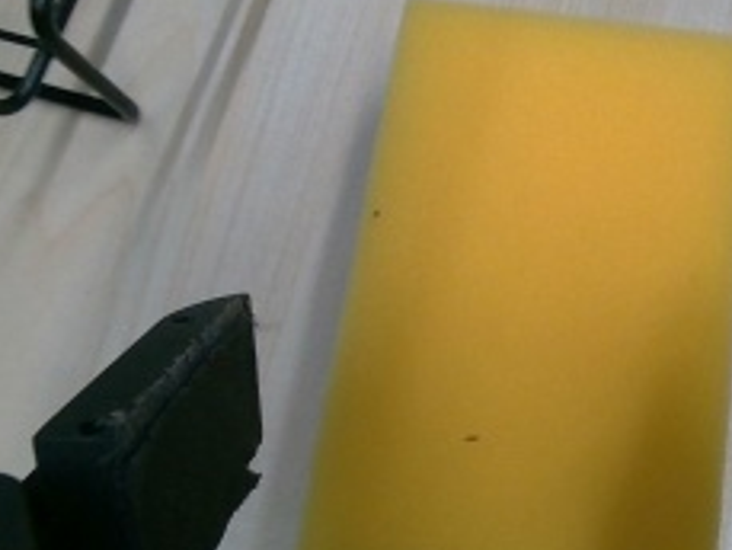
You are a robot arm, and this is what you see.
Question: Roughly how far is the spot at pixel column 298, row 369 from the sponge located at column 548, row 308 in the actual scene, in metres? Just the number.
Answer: 0.062

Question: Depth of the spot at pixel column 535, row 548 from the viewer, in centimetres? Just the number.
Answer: 10.8

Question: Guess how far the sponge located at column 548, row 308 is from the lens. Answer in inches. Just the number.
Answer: 4.6

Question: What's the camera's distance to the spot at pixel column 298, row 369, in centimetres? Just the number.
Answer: 15.6

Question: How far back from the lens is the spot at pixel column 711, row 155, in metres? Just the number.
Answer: 0.118

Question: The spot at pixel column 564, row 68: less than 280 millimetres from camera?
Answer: Yes

